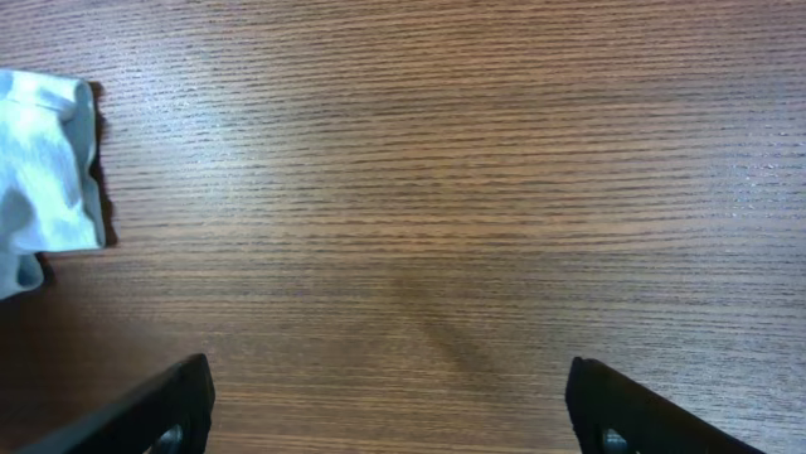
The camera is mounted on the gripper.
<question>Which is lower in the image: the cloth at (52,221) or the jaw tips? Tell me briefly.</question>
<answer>In the image, the jaw tips appear lower than the cloth at (52,221).</answer>
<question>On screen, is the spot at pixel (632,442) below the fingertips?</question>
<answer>Yes.</answer>
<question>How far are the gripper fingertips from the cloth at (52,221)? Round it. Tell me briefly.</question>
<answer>17 cm.</answer>
